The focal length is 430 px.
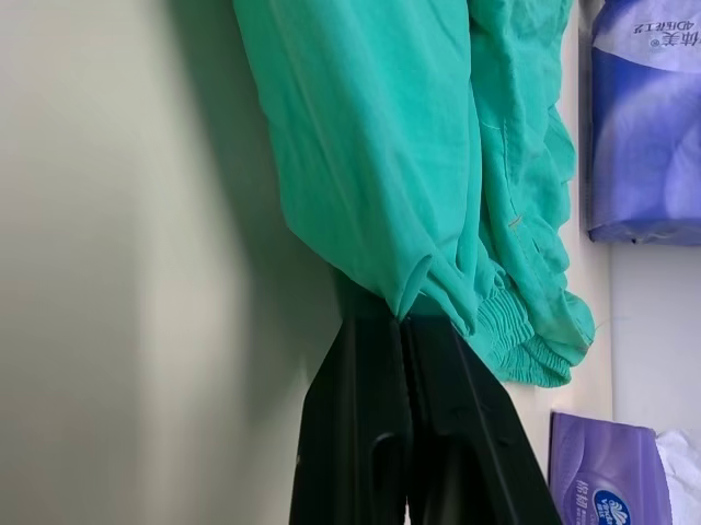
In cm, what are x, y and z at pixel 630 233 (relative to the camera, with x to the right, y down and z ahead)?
(27.8, -2.8, 42.0)

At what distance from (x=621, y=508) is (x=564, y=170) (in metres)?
0.230

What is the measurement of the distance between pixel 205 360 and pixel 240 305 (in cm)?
1.3

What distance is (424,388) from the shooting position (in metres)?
0.065

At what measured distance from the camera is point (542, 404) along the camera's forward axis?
30.8 cm

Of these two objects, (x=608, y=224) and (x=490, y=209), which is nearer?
(x=490, y=209)

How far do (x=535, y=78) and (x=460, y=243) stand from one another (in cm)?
11.6

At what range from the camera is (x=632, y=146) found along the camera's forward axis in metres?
0.400

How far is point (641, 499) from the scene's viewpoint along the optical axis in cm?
28.6

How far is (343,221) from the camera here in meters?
0.080

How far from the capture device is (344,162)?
7.6 centimetres

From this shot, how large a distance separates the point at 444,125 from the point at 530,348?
0.160 m

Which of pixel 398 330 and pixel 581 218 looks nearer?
pixel 398 330

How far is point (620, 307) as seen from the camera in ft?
1.771

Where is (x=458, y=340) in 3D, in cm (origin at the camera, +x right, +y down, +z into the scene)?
(1.9, 1.3, 7.4)

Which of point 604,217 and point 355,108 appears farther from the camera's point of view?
point 604,217

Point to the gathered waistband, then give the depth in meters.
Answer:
(515, 339), 0.194 meters

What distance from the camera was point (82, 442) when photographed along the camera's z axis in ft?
0.246
